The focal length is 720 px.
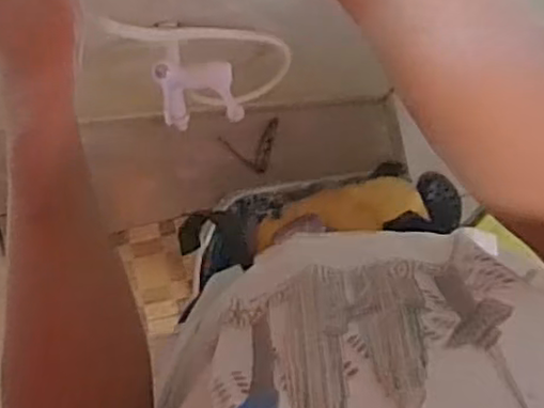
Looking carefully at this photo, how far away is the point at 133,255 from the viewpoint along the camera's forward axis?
1.756 metres

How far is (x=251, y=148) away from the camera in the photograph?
5.809ft

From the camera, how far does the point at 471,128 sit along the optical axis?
0.372 meters

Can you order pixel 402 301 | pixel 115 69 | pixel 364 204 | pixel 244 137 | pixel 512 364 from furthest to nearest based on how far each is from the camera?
pixel 244 137 > pixel 115 69 > pixel 364 204 > pixel 402 301 > pixel 512 364

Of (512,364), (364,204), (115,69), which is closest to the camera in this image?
(512,364)

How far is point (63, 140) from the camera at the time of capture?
1.390 feet

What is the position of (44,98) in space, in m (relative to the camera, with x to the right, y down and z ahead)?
(-0.131, -0.060, 0.410)

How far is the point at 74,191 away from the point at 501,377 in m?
0.266

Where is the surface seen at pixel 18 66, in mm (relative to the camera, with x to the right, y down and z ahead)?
(-143, -77, 401)

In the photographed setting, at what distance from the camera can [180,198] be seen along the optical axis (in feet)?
5.844

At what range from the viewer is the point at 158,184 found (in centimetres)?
174.5

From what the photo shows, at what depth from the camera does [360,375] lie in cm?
33.8

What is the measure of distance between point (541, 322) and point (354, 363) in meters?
0.090

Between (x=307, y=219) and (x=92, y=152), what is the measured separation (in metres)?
0.550

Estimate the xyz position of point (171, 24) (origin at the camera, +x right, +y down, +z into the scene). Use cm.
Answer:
(-13.6, -24.3, 96.9)

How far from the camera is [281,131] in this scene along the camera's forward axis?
5.843ft

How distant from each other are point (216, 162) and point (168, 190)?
137 millimetres

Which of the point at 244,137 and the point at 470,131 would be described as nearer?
the point at 470,131

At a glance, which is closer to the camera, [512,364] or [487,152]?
[512,364]

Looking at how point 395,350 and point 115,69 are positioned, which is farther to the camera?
point 115,69

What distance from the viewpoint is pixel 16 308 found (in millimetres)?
420

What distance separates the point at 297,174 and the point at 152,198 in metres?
0.371

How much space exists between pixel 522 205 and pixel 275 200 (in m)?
1.031
